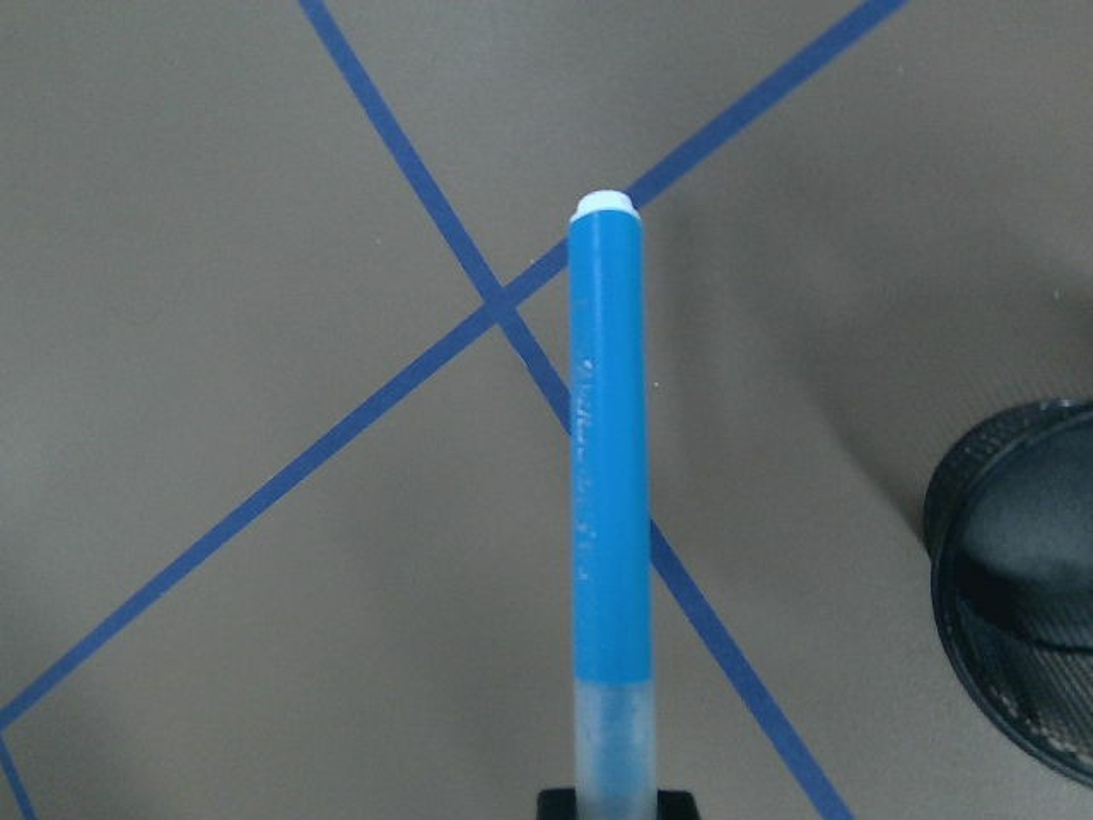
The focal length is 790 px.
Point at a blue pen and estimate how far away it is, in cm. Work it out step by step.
Location: (612, 624)
Edges: (572, 507), (647, 505)
Apparent size = √((647 - 572)² + (507 - 505)²) = 75 px
True size ≈ 1.6 cm
Depth = focal length · true size / apparent size = 790 · 1.6 / 75 = 16.9 cm
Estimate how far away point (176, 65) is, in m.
0.395
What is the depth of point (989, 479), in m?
0.182
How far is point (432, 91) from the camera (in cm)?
34.0
